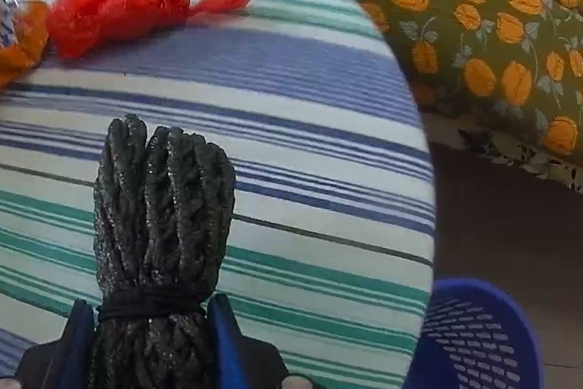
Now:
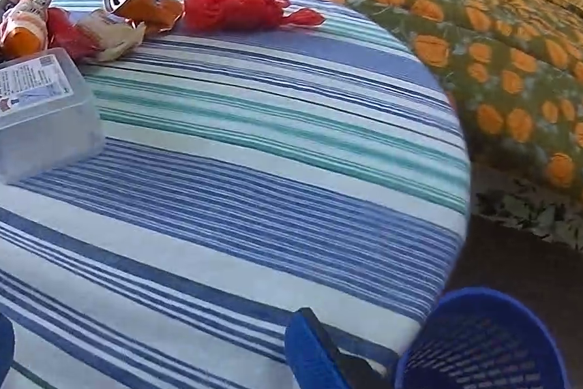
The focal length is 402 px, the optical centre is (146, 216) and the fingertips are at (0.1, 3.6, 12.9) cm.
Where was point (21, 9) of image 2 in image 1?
out of view
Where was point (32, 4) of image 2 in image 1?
out of view
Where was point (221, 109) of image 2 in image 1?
[87, 249]
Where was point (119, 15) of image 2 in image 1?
out of view
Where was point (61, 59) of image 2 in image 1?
out of view
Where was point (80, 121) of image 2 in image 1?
out of view
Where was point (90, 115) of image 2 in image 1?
out of view
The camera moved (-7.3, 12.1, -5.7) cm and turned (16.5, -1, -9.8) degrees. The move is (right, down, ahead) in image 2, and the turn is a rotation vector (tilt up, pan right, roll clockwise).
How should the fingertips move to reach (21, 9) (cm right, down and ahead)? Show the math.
Same point in image 1: out of view, so can't triangulate
Estimated depth ≈ 25.5 cm
Right of the camera ≈ -9.1 cm
Down from the camera ≈ -15.1 cm
Offset = (right, down, depth) − fingertips = (-9.1, -15.1, 25.5) − (0.1, 3.6, 12.9) = (-9.2, -18.7, 12.6) cm
Would the fingertips close on that exact spot? no
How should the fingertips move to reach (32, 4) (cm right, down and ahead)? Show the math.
Same point in image 1: out of view, so can't triangulate
Estimated depth ≈ 26.0 cm
Right of the camera ≈ -8.4 cm
Down from the camera ≈ -15.8 cm
Offset = (right, down, depth) − fingertips = (-8.4, -15.8, 26.0) − (0.1, 3.6, 12.9) = (-8.5, -19.4, 13.1) cm
Would the fingertips close on that exact spot? no
